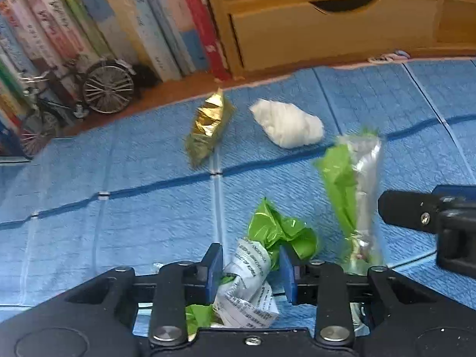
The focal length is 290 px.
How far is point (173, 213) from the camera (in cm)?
22.4
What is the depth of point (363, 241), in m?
0.159
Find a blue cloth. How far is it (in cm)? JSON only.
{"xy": [34, 229], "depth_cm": 24.1}
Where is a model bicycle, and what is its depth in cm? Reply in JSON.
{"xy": [104, 89], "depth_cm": 30.1}
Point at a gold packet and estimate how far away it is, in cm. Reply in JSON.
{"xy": [215, 113], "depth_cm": 23.9}
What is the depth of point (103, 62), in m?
0.285
